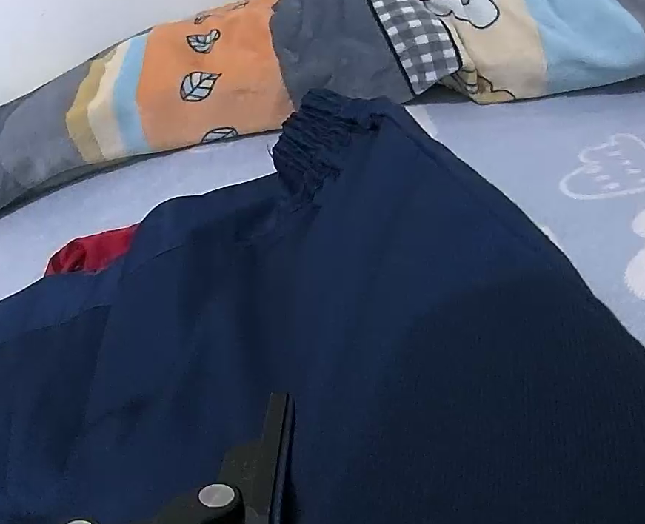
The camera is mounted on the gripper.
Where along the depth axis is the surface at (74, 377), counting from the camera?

9.0 inches.

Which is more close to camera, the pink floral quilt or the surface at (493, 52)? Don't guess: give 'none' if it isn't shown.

none

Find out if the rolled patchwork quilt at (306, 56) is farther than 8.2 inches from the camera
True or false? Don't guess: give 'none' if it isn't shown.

True.

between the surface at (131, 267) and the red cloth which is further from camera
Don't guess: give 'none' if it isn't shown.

The red cloth.

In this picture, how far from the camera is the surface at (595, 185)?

11.5 inches.

